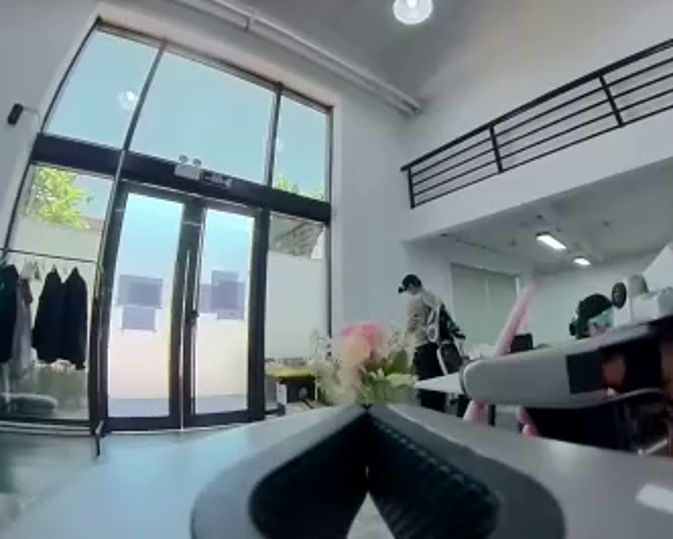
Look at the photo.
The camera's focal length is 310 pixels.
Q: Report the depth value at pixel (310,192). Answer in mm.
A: 4167 mm
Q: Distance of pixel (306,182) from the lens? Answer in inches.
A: 163.9 in
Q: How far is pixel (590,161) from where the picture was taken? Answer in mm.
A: 2517 mm
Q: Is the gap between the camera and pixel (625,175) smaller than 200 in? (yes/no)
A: yes
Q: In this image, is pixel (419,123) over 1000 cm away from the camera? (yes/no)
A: no
